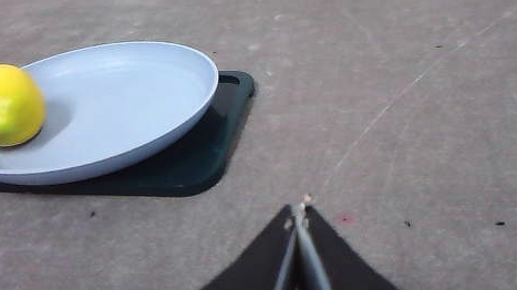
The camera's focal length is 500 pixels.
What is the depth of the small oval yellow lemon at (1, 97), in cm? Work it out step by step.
Actual size ≈ 6.2 cm
Edge pixels: (1, 64), (1, 146)
Size in the image = 146 - 64 = 82 px
Distance from the camera = focal length · actual size / size in the image = 500 · 6.2 / 82 = 37.8 cm
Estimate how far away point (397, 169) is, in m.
0.339
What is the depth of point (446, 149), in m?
0.354
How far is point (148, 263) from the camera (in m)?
0.283
